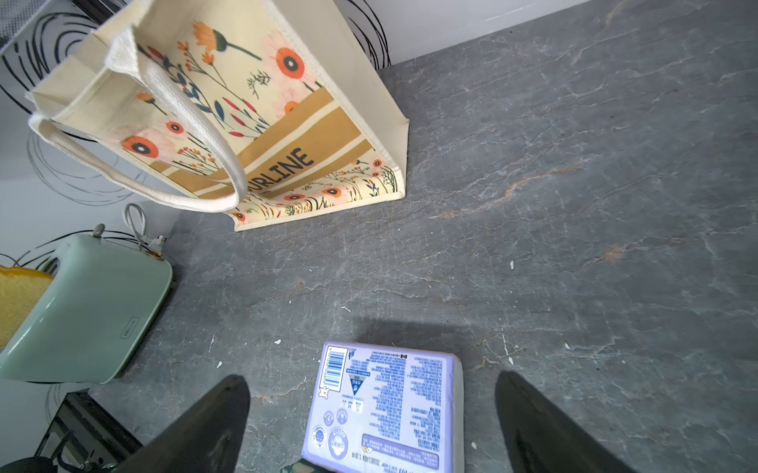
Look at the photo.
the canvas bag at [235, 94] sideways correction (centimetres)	left by 13.0
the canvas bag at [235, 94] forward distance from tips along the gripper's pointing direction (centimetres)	21.4
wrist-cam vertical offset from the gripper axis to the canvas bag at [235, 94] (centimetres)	up by 8.8
